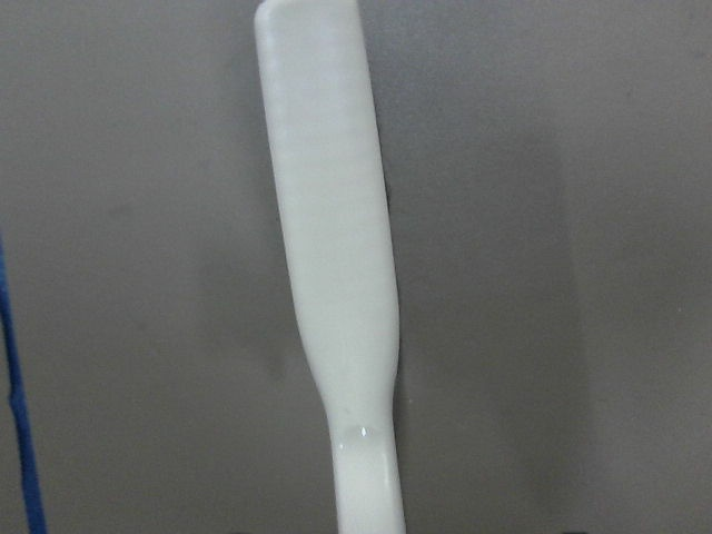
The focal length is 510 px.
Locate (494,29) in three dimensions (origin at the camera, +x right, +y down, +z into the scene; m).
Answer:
(0.062, -0.107, 0.233)

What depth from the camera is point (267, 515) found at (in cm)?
25.6

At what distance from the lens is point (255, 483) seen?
25.6 centimetres

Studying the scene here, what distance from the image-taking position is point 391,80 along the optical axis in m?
0.238

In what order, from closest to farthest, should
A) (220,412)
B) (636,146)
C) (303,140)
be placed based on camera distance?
(303,140) < (636,146) < (220,412)

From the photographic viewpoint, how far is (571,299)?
0.237m

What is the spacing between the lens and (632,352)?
236 mm

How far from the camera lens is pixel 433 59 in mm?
236

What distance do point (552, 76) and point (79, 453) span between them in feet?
0.970

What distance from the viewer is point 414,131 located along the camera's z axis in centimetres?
23.8

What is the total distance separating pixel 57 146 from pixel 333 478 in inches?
8.42

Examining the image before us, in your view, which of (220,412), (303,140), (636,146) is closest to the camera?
(303,140)

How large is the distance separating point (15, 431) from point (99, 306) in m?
0.082

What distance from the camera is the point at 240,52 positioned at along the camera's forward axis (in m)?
0.244

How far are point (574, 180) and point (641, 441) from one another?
0.408 ft

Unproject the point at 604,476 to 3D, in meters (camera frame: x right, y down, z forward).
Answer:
(0.116, 0.099, 0.240)

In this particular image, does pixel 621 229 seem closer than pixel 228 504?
Yes

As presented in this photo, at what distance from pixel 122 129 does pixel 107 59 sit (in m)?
0.035

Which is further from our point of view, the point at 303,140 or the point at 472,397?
the point at 472,397

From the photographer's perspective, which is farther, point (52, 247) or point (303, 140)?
point (52, 247)

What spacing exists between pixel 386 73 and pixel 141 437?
0.215m

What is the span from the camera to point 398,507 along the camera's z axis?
0.772ft

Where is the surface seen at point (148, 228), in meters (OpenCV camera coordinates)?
(-0.103, -0.018, 0.253)
